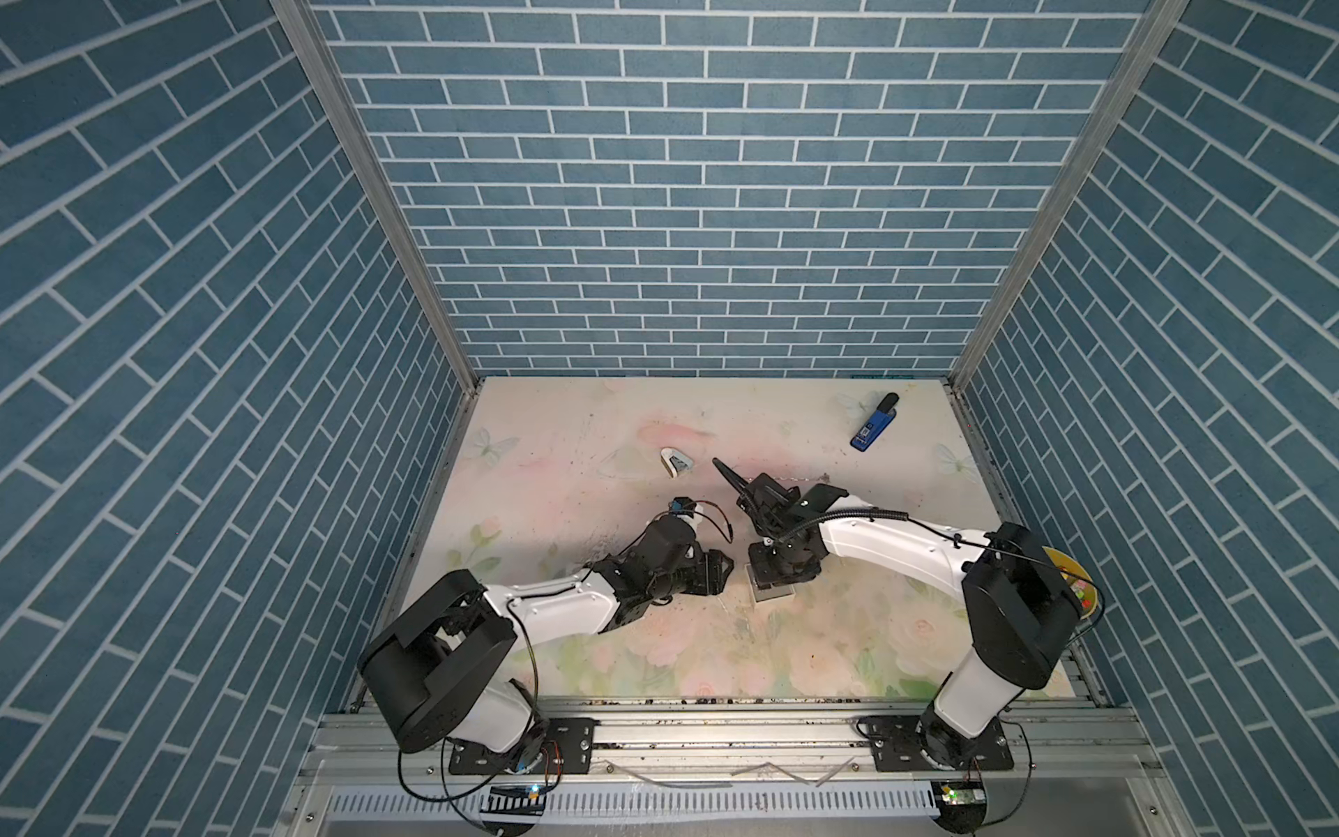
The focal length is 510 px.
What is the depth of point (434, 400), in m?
1.128
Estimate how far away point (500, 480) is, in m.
1.064
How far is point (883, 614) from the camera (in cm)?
88.7
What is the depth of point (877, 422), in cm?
111.8
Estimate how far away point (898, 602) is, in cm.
90.3
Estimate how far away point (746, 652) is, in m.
0.843
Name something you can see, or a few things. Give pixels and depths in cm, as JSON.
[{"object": "blue black stapler", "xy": [868, 434], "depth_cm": 110.2}]
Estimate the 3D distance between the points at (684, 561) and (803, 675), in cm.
27.5
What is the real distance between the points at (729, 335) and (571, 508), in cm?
51.8
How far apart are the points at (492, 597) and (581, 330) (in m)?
0.780
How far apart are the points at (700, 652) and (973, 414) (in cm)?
87.1
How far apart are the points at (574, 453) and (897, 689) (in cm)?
73.8
